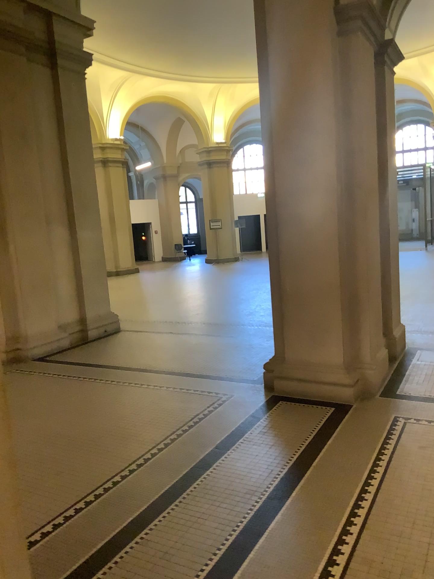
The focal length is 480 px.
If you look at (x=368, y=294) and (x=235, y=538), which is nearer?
(x=235, y=538)

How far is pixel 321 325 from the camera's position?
418 cm

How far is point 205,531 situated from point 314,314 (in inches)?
86.3

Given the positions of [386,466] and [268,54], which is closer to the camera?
[386,466]

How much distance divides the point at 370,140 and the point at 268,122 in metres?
0.87

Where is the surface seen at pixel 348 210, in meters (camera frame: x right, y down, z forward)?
(1.11, -0.61, 4.03)

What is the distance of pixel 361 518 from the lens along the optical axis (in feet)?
8.10

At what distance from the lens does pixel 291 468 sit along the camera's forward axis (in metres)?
3.01

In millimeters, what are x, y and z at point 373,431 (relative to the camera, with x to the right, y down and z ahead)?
(1122, 1064, 3434)

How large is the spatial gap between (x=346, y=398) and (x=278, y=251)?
54.3 inches

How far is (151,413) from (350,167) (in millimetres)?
2663

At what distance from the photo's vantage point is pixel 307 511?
8.40 ft

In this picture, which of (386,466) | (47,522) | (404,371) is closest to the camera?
(47,522)

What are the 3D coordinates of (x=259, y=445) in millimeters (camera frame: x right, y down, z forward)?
(307, 1136, 3361)

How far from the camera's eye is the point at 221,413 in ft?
13.1

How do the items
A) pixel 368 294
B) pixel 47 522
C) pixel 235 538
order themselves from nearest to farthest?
pixel 235 538, pixel 47 522, pixel 368 294

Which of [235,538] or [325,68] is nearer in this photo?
[235,538]

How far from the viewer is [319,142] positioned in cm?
396

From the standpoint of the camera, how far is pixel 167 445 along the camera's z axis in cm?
347

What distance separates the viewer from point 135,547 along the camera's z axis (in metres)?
2.38

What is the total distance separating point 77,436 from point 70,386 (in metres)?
1.29

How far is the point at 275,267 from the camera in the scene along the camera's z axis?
4.30m

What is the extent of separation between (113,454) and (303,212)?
2445mm
